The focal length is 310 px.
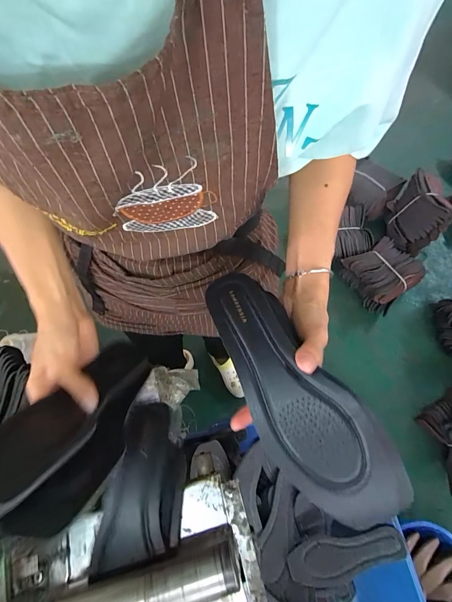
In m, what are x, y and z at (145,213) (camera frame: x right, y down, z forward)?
(-0.068, -0.074, 0.266)

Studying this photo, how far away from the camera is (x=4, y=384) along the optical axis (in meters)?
0.512

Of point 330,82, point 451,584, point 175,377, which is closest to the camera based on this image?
point 330,82

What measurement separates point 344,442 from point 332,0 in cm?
27.4

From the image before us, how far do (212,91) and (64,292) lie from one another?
0.261m

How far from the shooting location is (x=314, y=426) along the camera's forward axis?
245 millimetres

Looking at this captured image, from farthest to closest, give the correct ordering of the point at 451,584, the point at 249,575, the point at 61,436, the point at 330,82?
the point at 451,584
the point at 249,575
the point at 61,436
the point at 330,82

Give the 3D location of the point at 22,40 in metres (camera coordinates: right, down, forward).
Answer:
(-0.102, -0.130, 0.156)

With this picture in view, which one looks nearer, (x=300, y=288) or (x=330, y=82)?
(x=330, y=82)

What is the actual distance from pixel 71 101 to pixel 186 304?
0.335 m

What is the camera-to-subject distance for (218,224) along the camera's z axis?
288mm

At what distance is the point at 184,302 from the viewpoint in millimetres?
454

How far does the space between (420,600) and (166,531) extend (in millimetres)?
535

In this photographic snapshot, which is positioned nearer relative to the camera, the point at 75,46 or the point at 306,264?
the point at 75,46

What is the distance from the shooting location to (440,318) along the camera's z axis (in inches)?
50.86

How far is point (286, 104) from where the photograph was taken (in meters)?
0.203

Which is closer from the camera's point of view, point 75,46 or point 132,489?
point 75,46

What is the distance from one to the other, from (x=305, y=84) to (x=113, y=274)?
12.82 inches

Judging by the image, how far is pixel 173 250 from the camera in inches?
15.47

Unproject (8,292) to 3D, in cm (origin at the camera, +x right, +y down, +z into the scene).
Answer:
(-105.4, -4.0, 151.6)

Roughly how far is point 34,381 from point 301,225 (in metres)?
0.322

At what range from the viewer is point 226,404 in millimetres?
1229

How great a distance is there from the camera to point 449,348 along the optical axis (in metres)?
1.239
